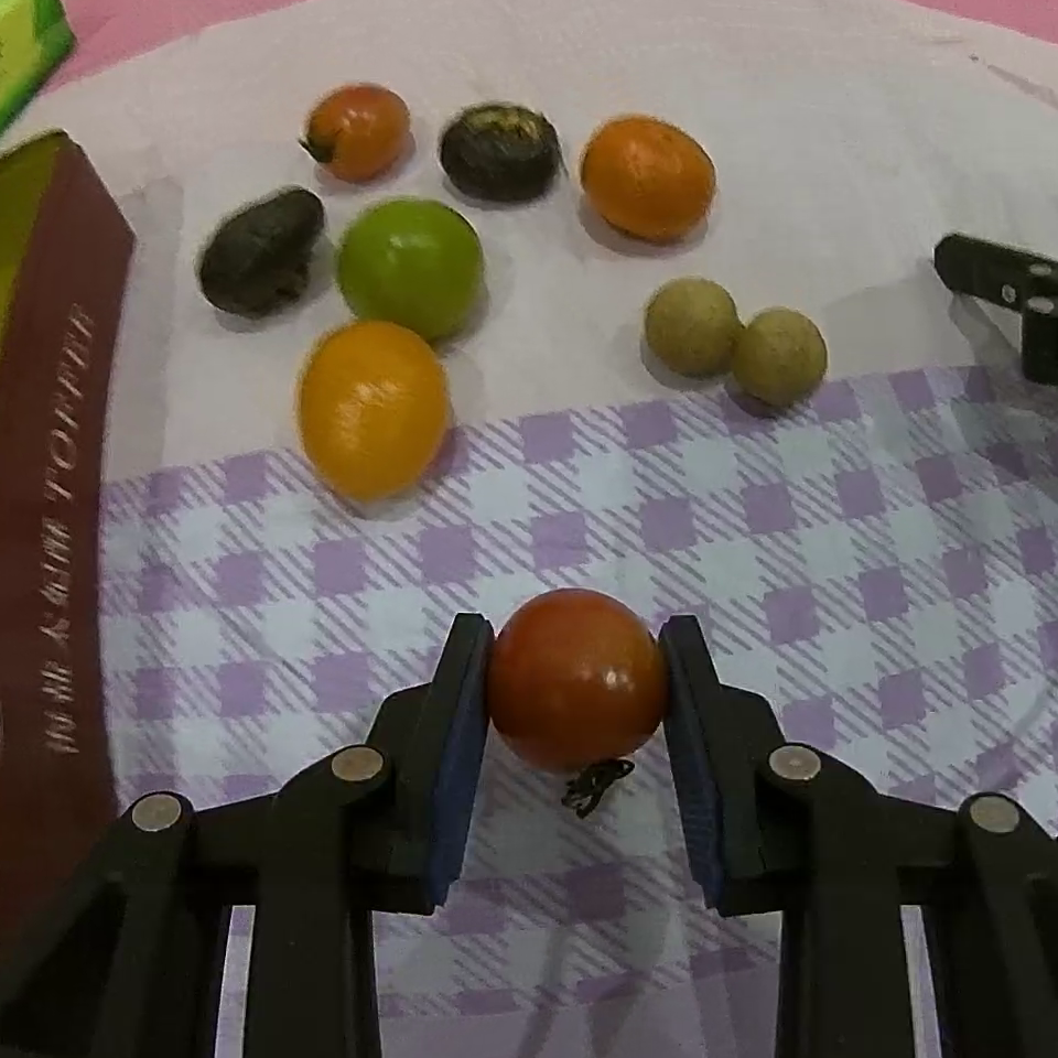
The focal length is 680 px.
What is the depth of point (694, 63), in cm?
23.3
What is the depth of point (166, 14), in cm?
26.4
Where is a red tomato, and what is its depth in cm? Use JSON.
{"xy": [579, 679], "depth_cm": 10.0}
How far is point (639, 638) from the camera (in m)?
0.107
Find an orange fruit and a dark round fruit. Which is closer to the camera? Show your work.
Orange fruit: at (370, 406), depth ≈ 13.5 cm
Dark round fruit: at (499, 152), depth ≈ 18.2 cm
Depths: 13.5 < 18.2
Closer: orange fruit
